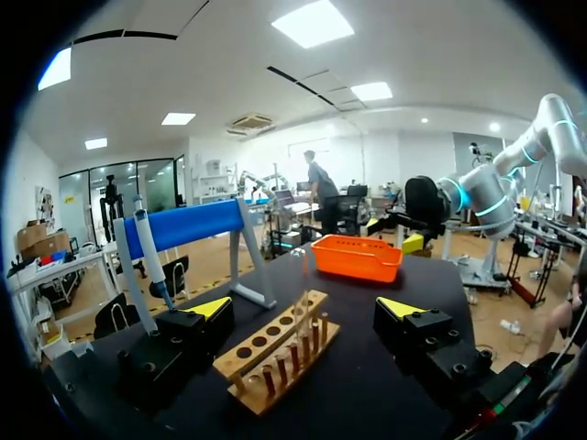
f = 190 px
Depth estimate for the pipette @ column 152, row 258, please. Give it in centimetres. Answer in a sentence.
The z-distance from the camera to the pipette @ column 152, row 258 is 23.4 cm.
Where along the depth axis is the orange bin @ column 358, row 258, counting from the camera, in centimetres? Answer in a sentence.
The range from the camera to the orange bin @ column 358, row 258 is 55.8 cm.
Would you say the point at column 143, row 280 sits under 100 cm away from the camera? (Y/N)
N
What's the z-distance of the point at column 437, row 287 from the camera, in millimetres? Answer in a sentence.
Looking through the camera, the point at column 437, row 287 is about 461 mm away.
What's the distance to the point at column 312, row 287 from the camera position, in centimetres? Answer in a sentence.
From the lens, the point at column 312, row 287 is about 55.1 cm away.
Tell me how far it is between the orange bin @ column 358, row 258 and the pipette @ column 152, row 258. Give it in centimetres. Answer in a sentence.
The pipette @ column 152, row 258 lies at a distance from the orange bin @ column 358, row 258 of about 51.3 cm.
